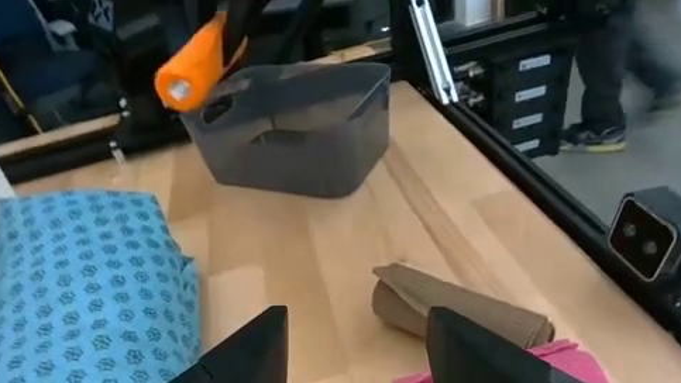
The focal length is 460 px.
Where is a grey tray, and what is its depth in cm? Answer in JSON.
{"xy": [288, 123], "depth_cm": 55.0}
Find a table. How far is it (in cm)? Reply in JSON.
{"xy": [293, 249], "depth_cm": 48.7}
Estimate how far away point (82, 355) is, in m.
0.302
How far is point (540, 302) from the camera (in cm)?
37.5
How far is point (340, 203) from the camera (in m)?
0.551
